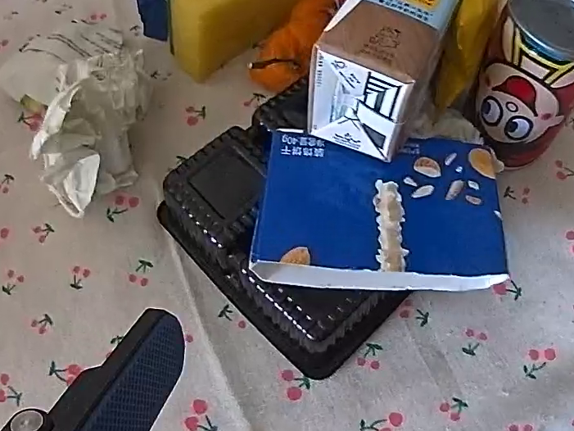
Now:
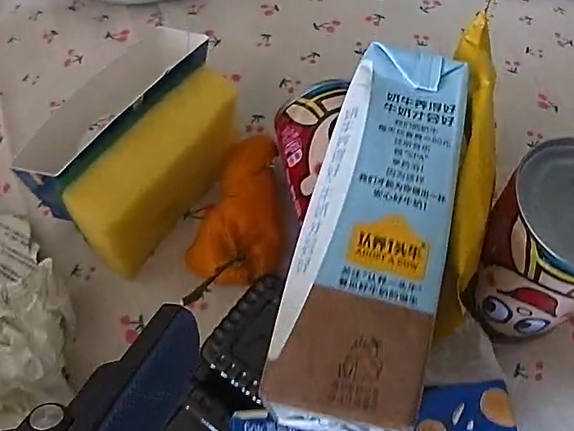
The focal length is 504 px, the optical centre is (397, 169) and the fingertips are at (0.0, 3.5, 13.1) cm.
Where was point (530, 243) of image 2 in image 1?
[515, 33]
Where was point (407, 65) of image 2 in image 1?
out of view
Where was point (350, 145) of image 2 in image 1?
out of view
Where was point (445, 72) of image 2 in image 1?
out of view
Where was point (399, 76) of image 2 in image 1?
out of view
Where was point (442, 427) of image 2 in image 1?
[436, 164]
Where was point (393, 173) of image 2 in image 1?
out of view
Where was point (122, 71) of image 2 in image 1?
out of view
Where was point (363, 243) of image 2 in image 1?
out of view
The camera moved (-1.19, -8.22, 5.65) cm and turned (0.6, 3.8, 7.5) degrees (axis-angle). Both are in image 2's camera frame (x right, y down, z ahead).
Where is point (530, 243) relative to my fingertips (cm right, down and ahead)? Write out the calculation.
Match in image 1: (515, 33)
Lens distortion: small
Corrected for the turn = (515, 33) rotated by (-0.6, -3.8, -7.5) degrees = (462, 28)
Disparity in y = 28 - 243 = -215 px
Pixels from centre = 28 - 169 = -141 px
Depth = (focal length * move down - pixels from centre * move ahead) / disparity = (504 * (-8.22) - (-141) * 5.65) / (-215) = (-4142.88 - (-796.65)) / (-215) = -3346.23 / (-215) = 15.6 cm
Right of the camera ≈ 4.2 cm
Down from the camera ≈ 2.4 cm
Offset = (right, down, depth) - fingertips = (4.2, 2.4, 15.6) - (0.0, 3.5, 13.1) = (4.2, -1.1, 2.5) cm
If I closed now, would that point be between the fingertips? no
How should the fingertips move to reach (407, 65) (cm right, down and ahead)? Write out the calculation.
Match in image 1: out of view, so can't triangulate
Estimated depth ≈ 16.3 cm
Right of the camera = (x - centre x) * depth / focal length = (407 - 397) * 16.3 / 504 = 0.3 cm
Down from the camera = (y - centre y) * depth / focal length = (65 - 169) * 16.3 / 504 = -3.4 cm
Offset = (right, down, depth) - fingertips = (0.3, -3.4, 16.3) - (0.0, 3.5, 13.1) = (0.3, -6.9, 3.2) cm
If I closed now, would that point be between the fingertips? no
